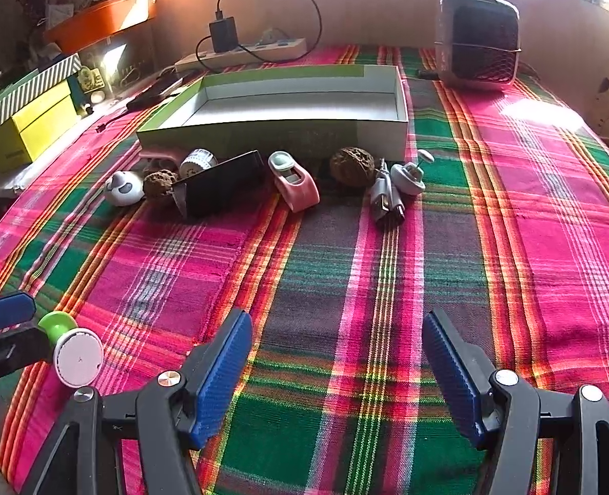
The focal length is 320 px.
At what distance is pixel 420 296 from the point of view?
15.2cm

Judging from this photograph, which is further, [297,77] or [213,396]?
[297,77]

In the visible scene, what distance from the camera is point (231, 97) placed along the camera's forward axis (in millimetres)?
361

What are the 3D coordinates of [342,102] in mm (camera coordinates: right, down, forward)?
(39, -156, 313)

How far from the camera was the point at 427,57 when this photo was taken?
451 mm

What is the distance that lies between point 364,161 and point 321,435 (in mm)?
164

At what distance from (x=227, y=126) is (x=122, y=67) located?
539mm

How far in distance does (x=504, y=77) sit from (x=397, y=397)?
40.2 cm

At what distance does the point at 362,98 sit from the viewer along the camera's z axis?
1.035 ft

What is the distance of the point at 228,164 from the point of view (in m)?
0.205

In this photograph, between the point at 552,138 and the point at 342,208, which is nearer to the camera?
the point at 342,208

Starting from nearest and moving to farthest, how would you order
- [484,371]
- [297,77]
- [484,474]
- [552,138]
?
1. [484,474]
2. [484,371]
3. [552,138]
4. [297,77]

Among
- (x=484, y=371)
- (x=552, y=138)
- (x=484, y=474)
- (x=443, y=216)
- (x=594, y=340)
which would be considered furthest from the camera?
(x=552, y=138)

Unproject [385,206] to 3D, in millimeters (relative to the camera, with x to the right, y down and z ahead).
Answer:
(48, -25, 185)

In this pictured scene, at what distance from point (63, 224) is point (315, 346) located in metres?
0.265

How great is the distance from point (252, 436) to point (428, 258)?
0.130 metres

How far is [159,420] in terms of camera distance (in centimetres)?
6.2

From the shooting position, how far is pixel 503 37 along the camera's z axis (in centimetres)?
26.7

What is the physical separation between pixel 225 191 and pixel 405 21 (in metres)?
0.534

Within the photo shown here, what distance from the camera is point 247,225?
7.99 inches

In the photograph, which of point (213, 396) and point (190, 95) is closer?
point (213, 396)

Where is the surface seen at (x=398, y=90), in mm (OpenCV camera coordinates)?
(91, -156, 275)

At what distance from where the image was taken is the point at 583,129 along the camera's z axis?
0.859 feet
